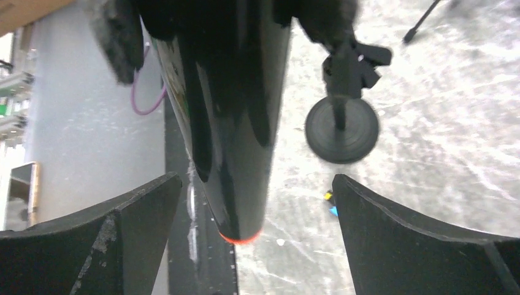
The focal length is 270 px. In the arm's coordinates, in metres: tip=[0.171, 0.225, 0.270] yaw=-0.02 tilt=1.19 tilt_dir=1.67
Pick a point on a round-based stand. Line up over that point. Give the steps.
Round-based stand: pixel (341, 147)
Spot straight below the gripper: (254, 179)
Error right in the picture ~ 0.046 m
Error up in the picture ~ 0.089 m
Picture right, in the arm's axes = (cos(yaw), sin(yaw)) = (cos(-0.02), sin(-0.02)) = (1.000, -0.020)
Picture up, in the arm's axes = (-sin(yaw), cos(yaw)) = (0.020, 1.000)
Move = error right * picture right + error up * picture up = 0.046 * (1.000, -0.020) + 0.089 * (0.020, 1.000) = (0.048, 0.088) m
Goal = tip + move = (0.171, 0.225) + (0.048, 0.088) = (0.219, 0.313) m
Distance to move = sqrt(0.048**2 + 0.088**2) = 0.100 m
Lined up to begin with (within 0.02 m)? 0.100 >= 0.02, so no
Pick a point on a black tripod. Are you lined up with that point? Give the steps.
Black tripod: pixel (414, 32)
Spot straight below the gripper: (254, 179)
Error right in the picture ~ 0.169 m
Error up in the picture ~ 0.260 m
Picture right, in the arm's axes = (cos(yaw), sin(yaw)) = (cos(-0.02), sin(-0.02)) = (1.000, -0.020)
Picture up, in the arm's axes = (-sin(yaw), cos(yaw)) = (0.020, 1.000)
Move = error right * picture right + error up * picture up = 0.169 * (1.000, -0.020) + 0.260 * (0.020, 1.000) = (0.174, 0.257) m
Goal = tip + move = (0.171, 0.225) + (0.174, 0.257) = (0.345, 0.482) m
Distance to move = sqrt(0.174**2 + 0.257**2) = 0.310 m
Lined up (within 0.02 m)? 0.310 >= 0.02, so no
